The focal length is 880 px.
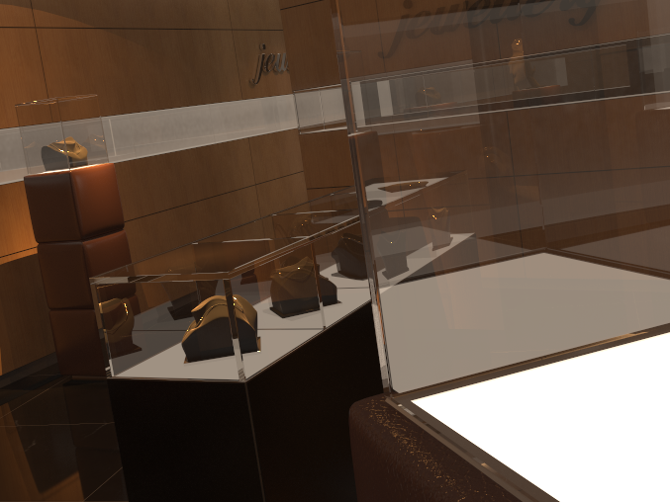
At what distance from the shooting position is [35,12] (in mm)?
6777

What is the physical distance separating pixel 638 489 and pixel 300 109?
25.6ft

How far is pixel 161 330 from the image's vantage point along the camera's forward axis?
10.00 feet

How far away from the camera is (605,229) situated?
37cm

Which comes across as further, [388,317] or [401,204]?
[388,317]

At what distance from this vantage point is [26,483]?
4.59 meters

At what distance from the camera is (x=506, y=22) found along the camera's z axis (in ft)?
1.35

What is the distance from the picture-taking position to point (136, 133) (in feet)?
25.5

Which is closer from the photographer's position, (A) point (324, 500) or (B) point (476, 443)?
(B) point (476, 443)

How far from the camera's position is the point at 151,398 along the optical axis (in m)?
3.13

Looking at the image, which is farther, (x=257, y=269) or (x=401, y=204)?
(x=257, y=269)

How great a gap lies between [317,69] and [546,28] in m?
7.62

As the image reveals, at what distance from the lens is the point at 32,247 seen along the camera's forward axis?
6675mm

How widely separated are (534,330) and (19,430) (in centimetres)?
550

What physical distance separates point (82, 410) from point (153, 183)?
112 inches

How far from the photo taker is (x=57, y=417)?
558 cm

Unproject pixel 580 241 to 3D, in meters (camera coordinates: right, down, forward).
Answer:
(0.11, 0.00, 0.39)

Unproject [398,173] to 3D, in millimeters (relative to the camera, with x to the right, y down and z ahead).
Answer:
(41, -51, 569)

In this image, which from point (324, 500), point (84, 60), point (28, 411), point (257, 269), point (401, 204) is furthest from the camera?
point (84, 60)

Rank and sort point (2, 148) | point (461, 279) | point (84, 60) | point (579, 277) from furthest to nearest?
point (84, 60) → point (2, 148) → point (461, 279) → point (579, 277)

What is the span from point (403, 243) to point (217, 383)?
2476 mm

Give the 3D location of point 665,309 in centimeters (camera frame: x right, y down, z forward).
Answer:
(13, 2, 34)

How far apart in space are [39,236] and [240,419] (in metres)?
3.76
